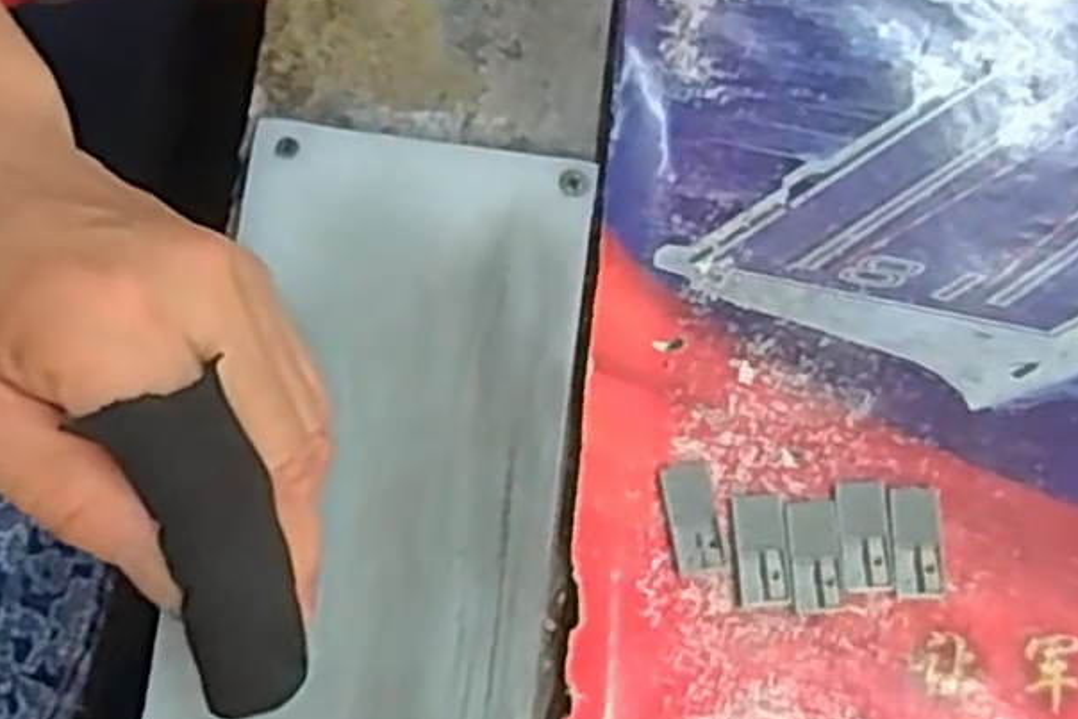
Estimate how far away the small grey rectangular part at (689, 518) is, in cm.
31.2
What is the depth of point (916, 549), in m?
0.31
